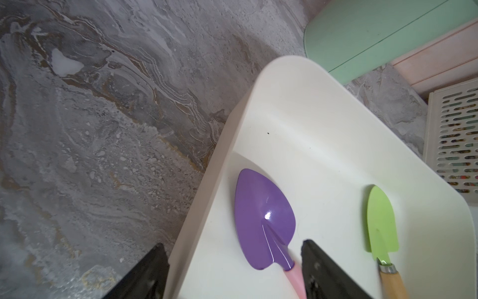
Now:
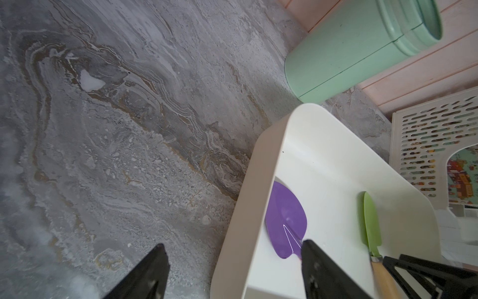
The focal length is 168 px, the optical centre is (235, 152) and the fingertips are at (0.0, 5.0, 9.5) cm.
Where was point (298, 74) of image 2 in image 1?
[320, 47]
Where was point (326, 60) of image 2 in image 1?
[360, 26]
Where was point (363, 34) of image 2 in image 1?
out of view
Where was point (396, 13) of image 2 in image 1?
out of view
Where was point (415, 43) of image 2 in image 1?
out of view
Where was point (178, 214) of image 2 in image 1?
[179, 222]
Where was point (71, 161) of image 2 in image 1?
[45, 164]
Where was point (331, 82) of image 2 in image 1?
[364, 56]
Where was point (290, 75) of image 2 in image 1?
[310, 50]
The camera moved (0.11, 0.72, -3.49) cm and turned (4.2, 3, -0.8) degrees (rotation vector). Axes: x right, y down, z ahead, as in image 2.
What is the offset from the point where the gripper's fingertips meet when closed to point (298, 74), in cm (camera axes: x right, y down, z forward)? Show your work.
In image 1: (320, 47)
Lens distortion: small
With the camera's turn undone = (320, 47) rotated by (-4.2, -3, 0.8) degrees = (307, 67)
Parallax in x = 307 - 298 = 9 px, too small to triangulate
Estimated depth ~ 26.4 cm
Right of the camera ~ 10.0 cm
Down from the camera ~ -11.6 cm
Offset = (right, down, depth) - fingertips = (10.0, -11.6, 26.4) - (0.0, 5.0, 9.5) = (10.0, -16.6, 16.9) cm
Between the fingers? no
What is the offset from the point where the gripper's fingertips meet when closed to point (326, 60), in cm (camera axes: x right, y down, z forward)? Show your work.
In image 1: (360, 26)
Lens distortion: small
With the camera's turn undone = (360, 26) rotated by (-4.2, -3, 0.8) degrees = (343, 50)
Parallax in x = 343 - 326 = 17 px
Pixels from centre = 343 - 235 = 108 px
Depth = (focal length * move right - pixels from centre * move ahead) / parallax = (168 * 0.11 - 108 * (-3.49)) / 17 = (18.48 - (-376.92)) / 17 = 395.4 / 17 = 23.3 cm
Right of the camera ~ 12.7 cm
Down from the camera ~ -12.0 cm
Offset = (right, down, depth) - fingertips = (12.7, -12.0, 23.3) - (0.0, 5.0, 9.5) = (12.7, -17.0, 13.8) cm
Between the fingers? no
